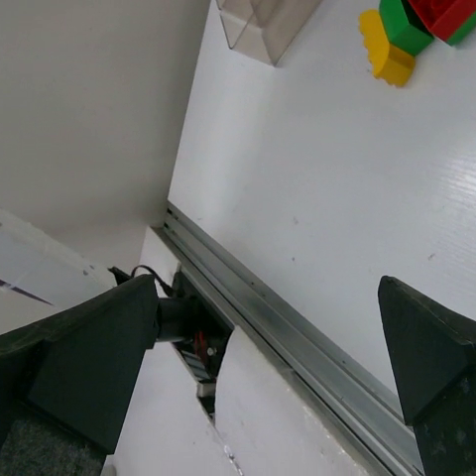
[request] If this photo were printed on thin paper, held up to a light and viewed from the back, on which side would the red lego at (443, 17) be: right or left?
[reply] left
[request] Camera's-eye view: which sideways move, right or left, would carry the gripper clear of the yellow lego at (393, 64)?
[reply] left
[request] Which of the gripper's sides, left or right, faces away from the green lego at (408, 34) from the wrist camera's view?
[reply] left
